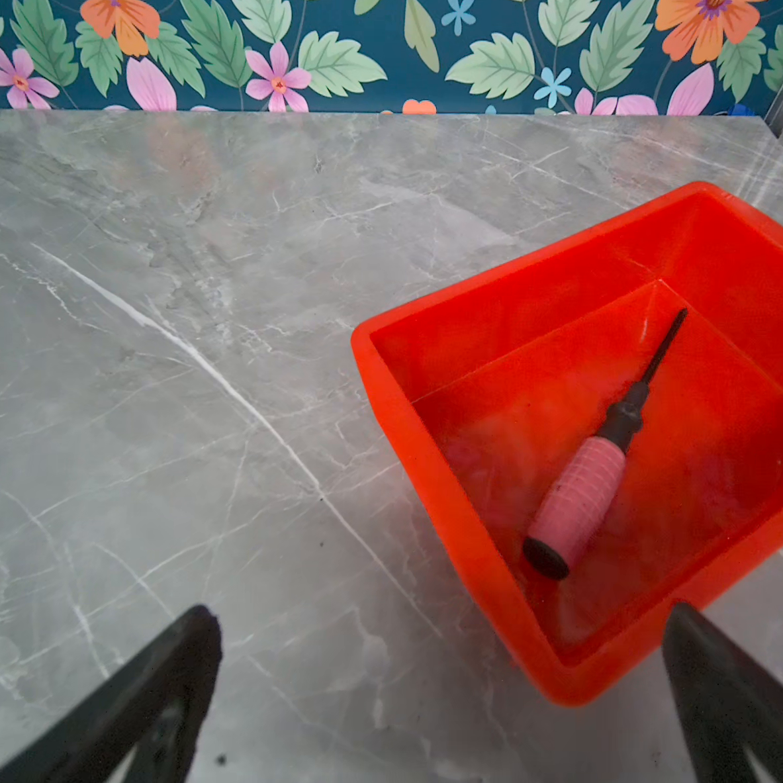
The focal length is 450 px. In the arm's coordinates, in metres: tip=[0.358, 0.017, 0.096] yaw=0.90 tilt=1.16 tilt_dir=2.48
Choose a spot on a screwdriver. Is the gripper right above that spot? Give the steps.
Screwdriver: at (589, 462)
Going straight down, the gripper lands at: (421, 689)
Offset right in the picture ≈ 0.067 m
Offset up in the picture ≈ 0.070 m
Picture right, in the arm's axes = (cos(yaw), sin(yaw)) = (cos(0.90), sin(0.90)) = (0.622, 0.783)
Picture up, in the arm's axes = (-sin(yaw), cos(yaw)) = (-0.783, 0.622)
Move = offset right × picture right + offset up × picture up = 0.067 × (0.622, 0.783) + 0.070 × (-0.783, 0.622) = (-0.013, 0.096) m
Target = tip + move = (0.358, 0.017) + (-0.013, 0.096) = (0.345, 0.113) m
Length of the move = √((-0.013)² + 0.096²) = 0.097 m
Lined up (within 0.02 m)? 0.097 ≥ 0.02, so no
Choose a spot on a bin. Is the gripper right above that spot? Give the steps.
Bin: at (767, 277)
Going straight down, the gripper lands at: (421, 689)
Offset right in the picture ≈ 0.158 m
Offset up in the picture ≈ 0.143 m
Picture right, in the arm's axes = (cos(yaw), sin(yaw)) = (cos(0.90), sin(0.90)) = (0.622, 0.783)
Picture up, in the arm's axes = (-sin(yaw), cos(yaw)) = (-0.783, 0.622)
Move = offset right × picture right + offset up × picture up = 0.158 × (0.622, 0.783) + 0.143 × (-0.783, 0.622) = (-0.014, 0.213) m
Target = tip + move = (0.358, 0.017) + (-0.014, 0.213) = (0.344, 0.230) m
Length of the move = √((-0.014)² + 0.213²) = 0.213 m
Lined up (within 0.02 m)? 0.213 ≥ 0.02, so no
